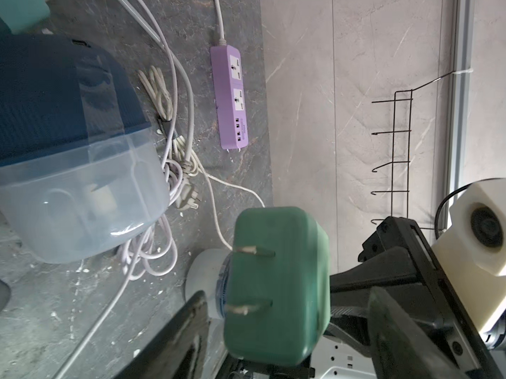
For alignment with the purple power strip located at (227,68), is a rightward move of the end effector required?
No.
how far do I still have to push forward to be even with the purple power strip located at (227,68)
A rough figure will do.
35 cm or so.
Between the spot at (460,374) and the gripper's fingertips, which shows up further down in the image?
In the image, the spot at (460,374) appears further down.
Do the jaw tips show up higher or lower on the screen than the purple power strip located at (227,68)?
In the photo, the jaw tips appear lower than the purple power strip located at (227,68).
